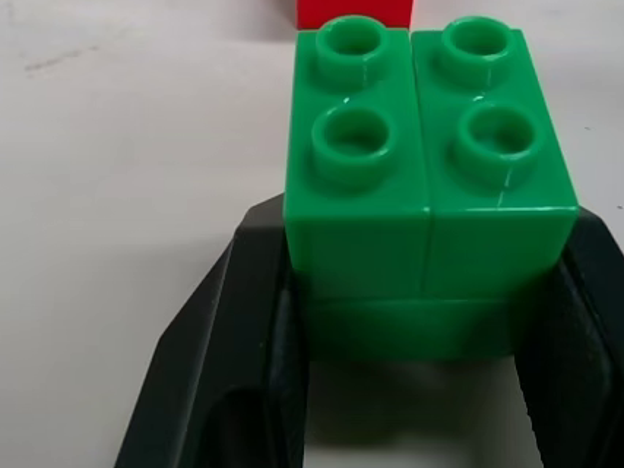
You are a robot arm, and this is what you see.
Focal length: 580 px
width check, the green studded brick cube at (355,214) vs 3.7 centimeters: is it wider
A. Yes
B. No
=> B
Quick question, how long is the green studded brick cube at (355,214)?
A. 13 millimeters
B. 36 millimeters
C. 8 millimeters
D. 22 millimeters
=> B
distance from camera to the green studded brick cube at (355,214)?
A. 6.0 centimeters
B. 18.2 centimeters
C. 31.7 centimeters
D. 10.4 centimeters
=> A
